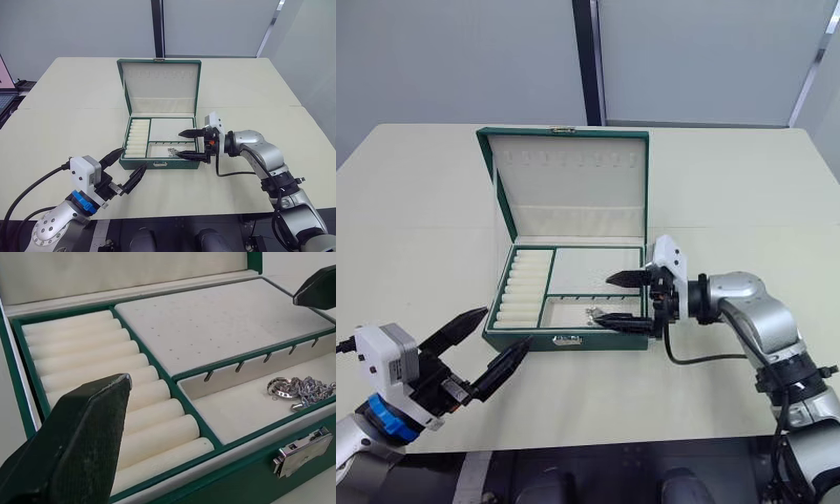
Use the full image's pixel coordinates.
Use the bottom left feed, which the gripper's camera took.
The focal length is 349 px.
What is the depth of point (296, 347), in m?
0.242
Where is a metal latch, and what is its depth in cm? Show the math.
Pixel: (301, 450)
Edges: (273, 470), (330, 432)
Apparent size = √((330 − 273)² + (470 − 432)²) = 69 px
Actual size ≈ 3.5 cm
Depth = focal length × actual size / apparent size = 349 × 3.5 / 69 = 17.7 cm
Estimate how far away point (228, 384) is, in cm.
21.9
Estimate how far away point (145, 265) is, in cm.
28.9
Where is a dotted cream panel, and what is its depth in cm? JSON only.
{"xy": [220, 321], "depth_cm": 25.6}
